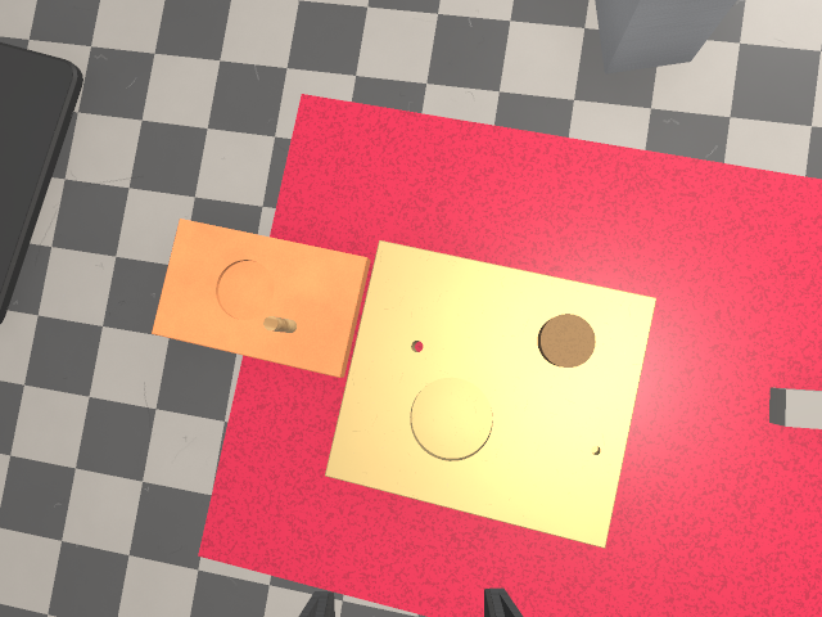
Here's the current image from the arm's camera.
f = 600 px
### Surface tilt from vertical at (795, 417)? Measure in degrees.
90

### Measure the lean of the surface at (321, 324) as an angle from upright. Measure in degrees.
90

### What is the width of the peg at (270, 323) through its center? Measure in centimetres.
0.7

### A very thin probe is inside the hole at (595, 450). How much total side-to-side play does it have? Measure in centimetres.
0.4

